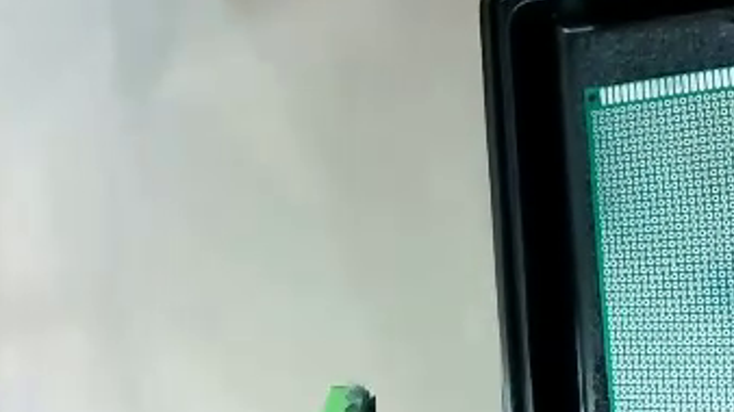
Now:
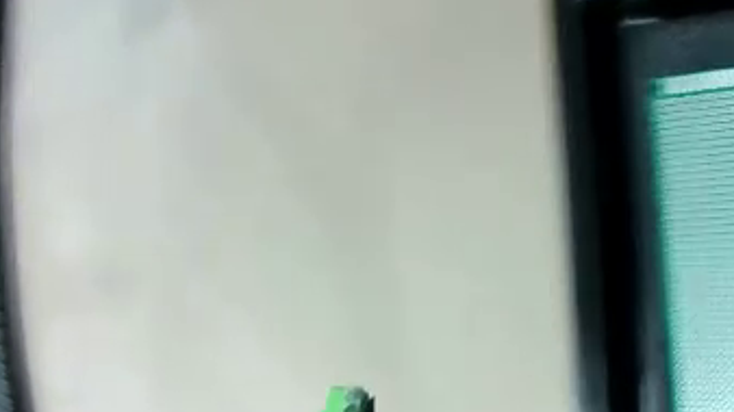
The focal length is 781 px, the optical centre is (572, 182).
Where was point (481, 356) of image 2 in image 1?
[417, 378]
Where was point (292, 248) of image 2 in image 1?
[230, 267]
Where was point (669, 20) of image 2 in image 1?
[606, 28]
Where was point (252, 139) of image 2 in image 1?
[192, 157]
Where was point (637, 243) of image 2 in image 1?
[571, 260]
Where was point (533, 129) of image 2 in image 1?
[467, 143]
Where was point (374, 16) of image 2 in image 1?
[311, 30]
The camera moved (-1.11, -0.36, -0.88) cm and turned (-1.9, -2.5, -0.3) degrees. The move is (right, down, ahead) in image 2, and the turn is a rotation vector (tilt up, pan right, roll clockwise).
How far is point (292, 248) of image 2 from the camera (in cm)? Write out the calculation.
Match in image 1: (230, 267)
Lens distortion: too large to triangulate
Estimated depth ≈ 36.7 cm
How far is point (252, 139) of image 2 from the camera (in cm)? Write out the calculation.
Match in image 1: (192, 157)
Lens distortion: too large to triangulate
Estimated depth ≈ 37.8 cm
